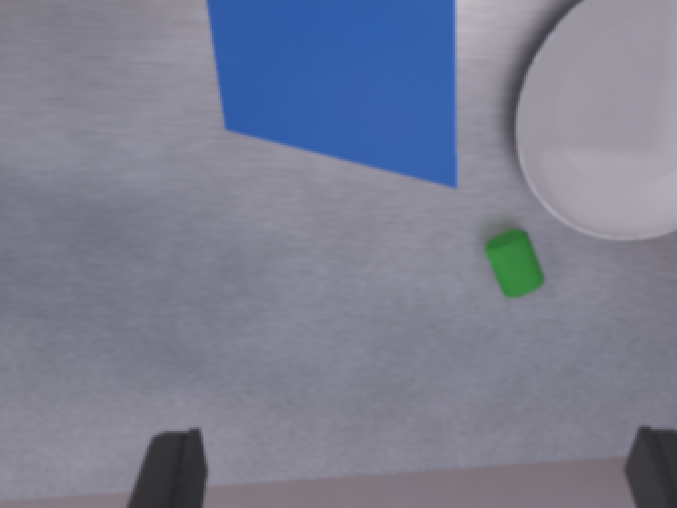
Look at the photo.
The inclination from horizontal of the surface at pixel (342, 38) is 47°.
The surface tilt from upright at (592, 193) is 71°.
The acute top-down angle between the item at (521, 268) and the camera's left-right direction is 65°.
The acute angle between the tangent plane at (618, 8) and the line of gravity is 70°.
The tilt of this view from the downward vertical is 28°.
